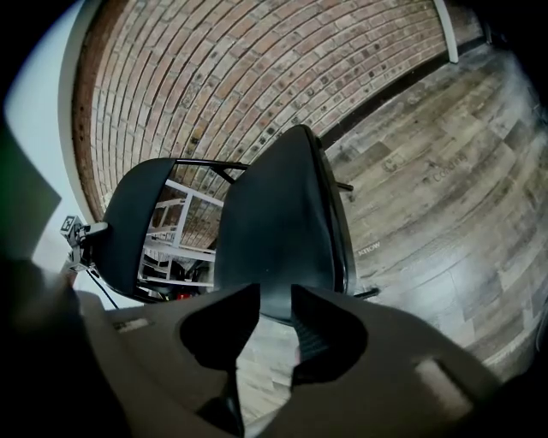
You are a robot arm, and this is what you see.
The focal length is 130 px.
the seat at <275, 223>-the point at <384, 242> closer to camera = the seat at <275, 223>
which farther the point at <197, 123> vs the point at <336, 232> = the point at <197, 123>
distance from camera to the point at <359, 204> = 48 centimeters
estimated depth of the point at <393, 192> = 39 centimeters
